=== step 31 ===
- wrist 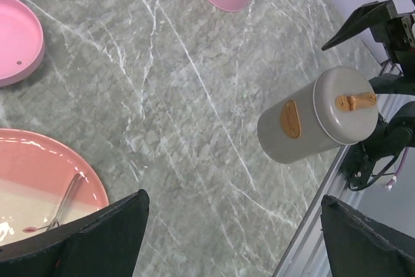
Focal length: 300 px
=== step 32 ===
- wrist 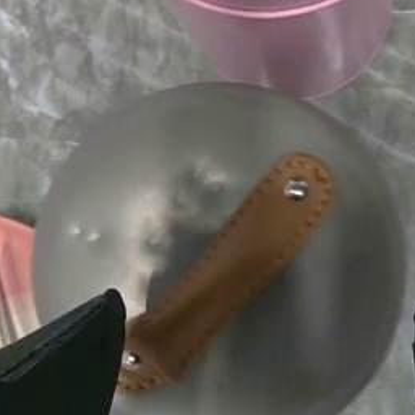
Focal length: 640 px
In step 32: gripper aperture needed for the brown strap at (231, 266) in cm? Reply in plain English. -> 1.8 centimetres wide.
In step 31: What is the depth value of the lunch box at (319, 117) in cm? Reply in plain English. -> Its depth is about 39.7 centimetres.
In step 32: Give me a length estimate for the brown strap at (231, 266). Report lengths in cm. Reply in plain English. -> Best guess, 8.3 centimetres.
